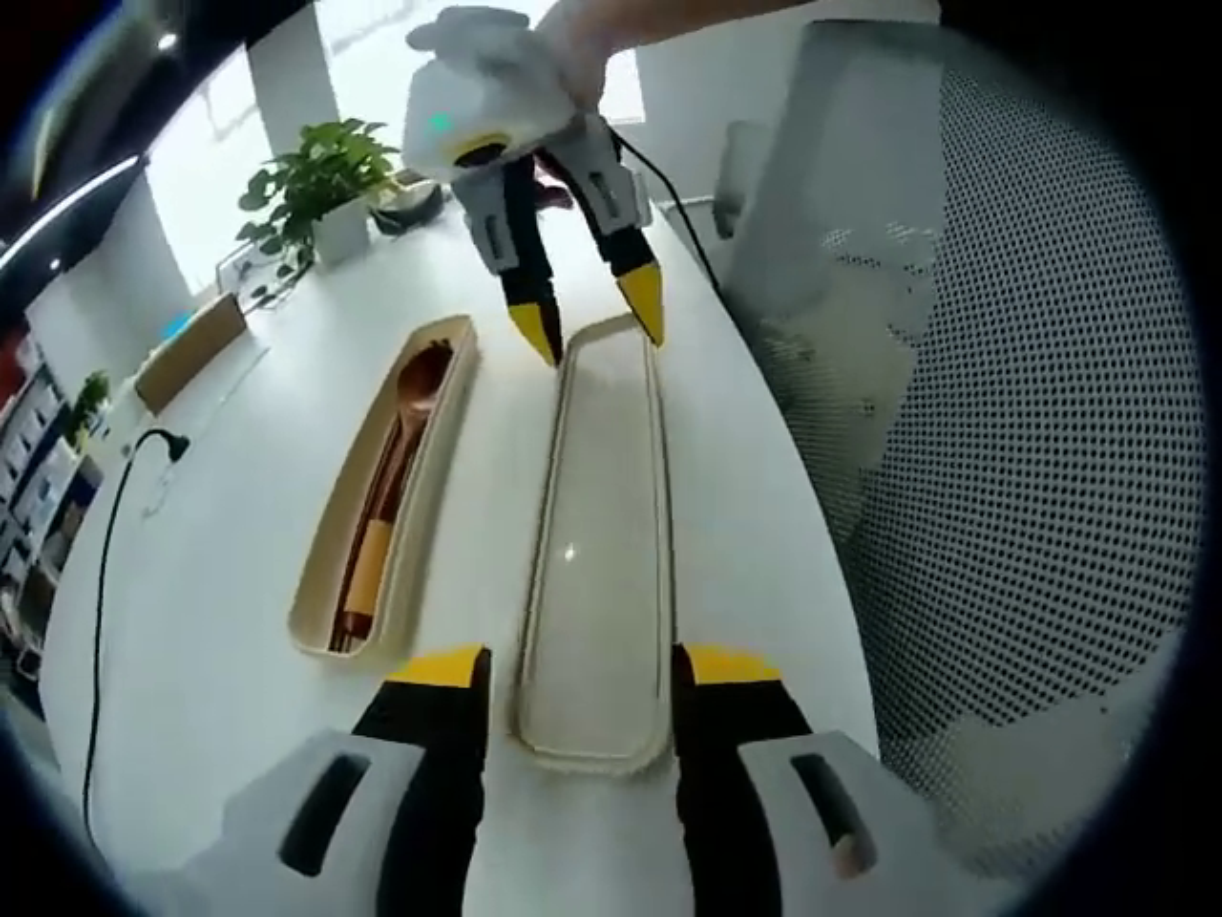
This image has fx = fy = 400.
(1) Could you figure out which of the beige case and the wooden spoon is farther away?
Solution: The wooden spoon.
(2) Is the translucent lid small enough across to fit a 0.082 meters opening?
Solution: Yes.
